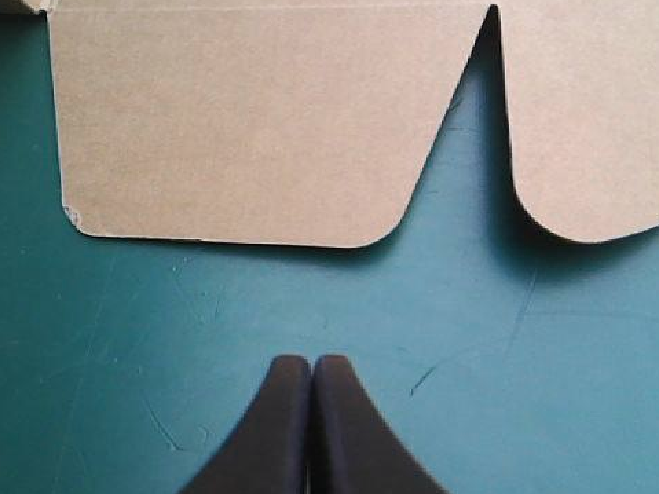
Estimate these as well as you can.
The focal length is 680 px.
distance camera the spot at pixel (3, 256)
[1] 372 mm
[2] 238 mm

2

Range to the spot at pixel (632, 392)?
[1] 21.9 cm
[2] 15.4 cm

1

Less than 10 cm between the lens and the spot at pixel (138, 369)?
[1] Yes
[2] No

2

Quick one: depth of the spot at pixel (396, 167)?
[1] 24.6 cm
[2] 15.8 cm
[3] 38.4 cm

1

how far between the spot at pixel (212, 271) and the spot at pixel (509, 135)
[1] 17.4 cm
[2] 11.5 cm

2

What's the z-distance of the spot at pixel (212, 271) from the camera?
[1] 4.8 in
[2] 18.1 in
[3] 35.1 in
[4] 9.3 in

4

